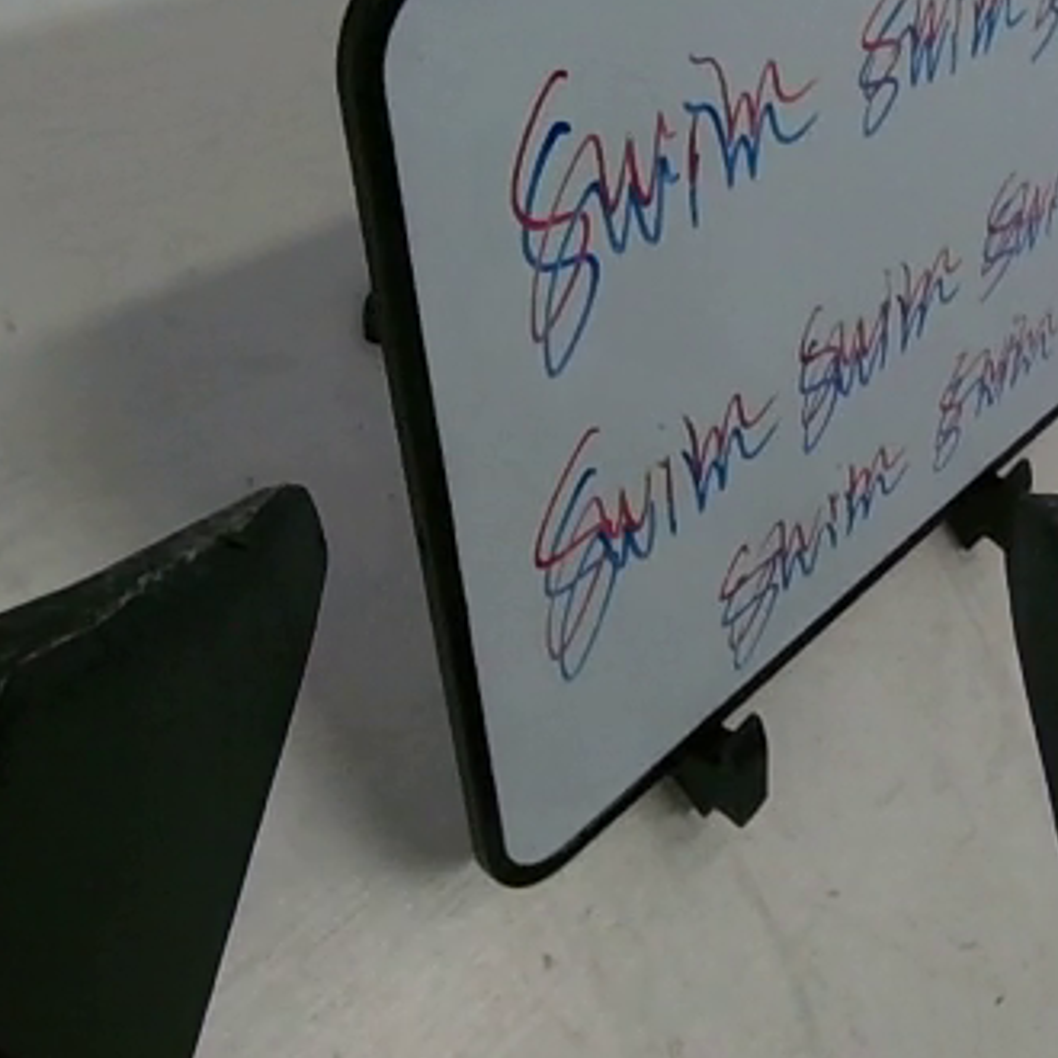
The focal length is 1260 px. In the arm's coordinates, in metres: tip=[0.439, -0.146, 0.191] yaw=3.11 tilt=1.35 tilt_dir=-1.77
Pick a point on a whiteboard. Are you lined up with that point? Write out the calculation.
Whiteboard: pixel (745, 155)
Spot straight below the gripper: (221, 708)
Error right in the picture ≈ 0.056 m
Error up in the picture ≈ 0.102 m
Picture right, in the arm's axes = (cos(yaw), sin(yaw)) = (cos(3.11), sin(3.11)) = (-1.000, 0.032)
Picture up, in the arm's axes = (-sin(yaw), cos(yaw)) = (-0.032, -1.000)
Move = error right × picture right + error up × picture up = 0.056 × (-1.000, 0.032) + 0.102 × (-0.032, -1.000) = (-0.059, -0.100) m
Goal = tip + move = (0.439, -0.146) + (-0.059, -0.100) = (0.380, -0.246) m
Distance to move = √((-0.059)² + (-0.100)²) = 0.116 m
Lined up (within 0.02 m)? 0.116 ≥ 0.02, so no
